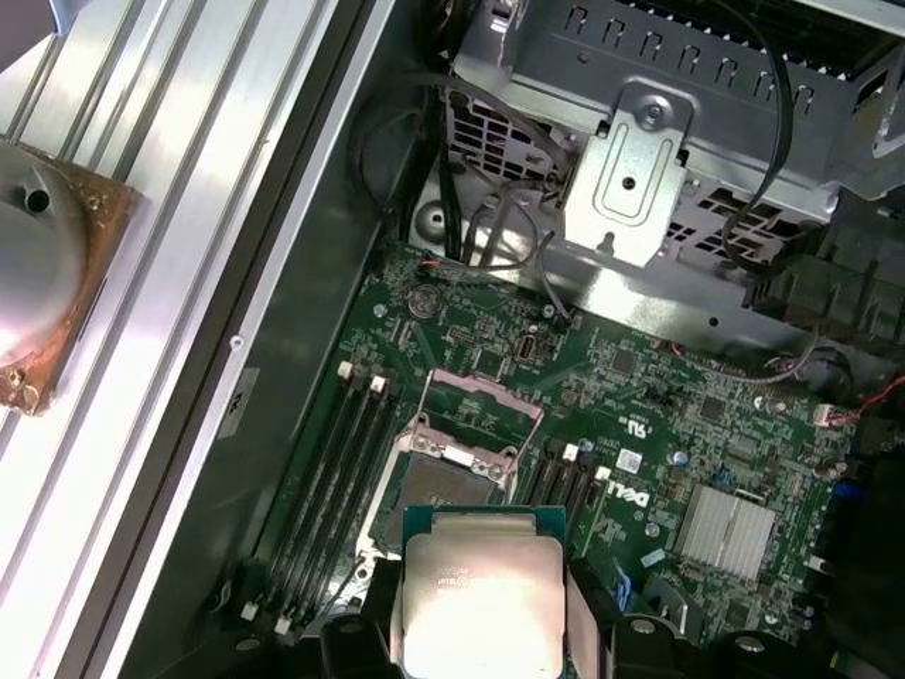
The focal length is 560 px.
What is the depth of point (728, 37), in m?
0.27
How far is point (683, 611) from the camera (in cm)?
25.4
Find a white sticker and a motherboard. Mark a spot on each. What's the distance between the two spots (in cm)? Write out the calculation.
White sticker: at (629, 460), depth ≈ 32.7 cm
Motherboard: at (693, 474), depth ≈ 32.6 cm
Offset across the image ≈ 3.8 cm
Depth offset = 32.7 - 32.6 = 0.1 cm
Straight-line distance = sqrt(offset across the image^2 + depth offset^2) = sqrt(3.8^2 + 0.1^2) = 3.8 cm
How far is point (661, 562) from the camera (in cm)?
32.1
